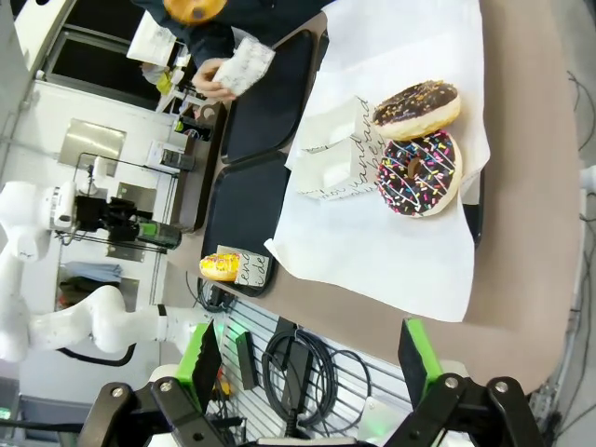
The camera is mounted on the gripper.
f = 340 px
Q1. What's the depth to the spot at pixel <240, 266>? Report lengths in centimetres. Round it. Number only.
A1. 56

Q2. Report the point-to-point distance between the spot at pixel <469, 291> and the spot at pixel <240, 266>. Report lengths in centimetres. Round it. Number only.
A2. 38

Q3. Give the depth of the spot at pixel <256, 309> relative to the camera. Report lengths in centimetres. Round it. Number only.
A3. 85

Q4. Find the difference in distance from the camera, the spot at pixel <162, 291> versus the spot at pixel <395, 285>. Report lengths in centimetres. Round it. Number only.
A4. 347

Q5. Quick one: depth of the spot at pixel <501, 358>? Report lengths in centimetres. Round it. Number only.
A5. 25

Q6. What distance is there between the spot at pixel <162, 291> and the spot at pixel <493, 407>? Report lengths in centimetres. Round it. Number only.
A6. 411

